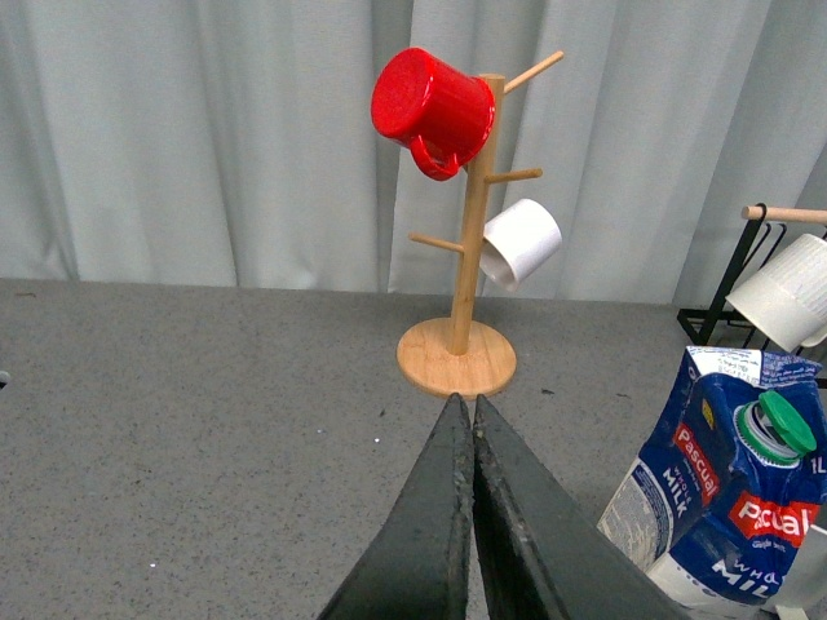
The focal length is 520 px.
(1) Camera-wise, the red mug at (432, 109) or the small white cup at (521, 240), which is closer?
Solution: The red mug is nearer.
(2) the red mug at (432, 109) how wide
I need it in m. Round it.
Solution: Maybe 0.09 m.
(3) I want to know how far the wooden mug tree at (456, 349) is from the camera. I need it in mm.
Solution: The camera is 560 mm from the wooden mug tree at (456, 349).
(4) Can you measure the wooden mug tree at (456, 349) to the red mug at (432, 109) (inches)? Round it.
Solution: My estimate is 11 in.
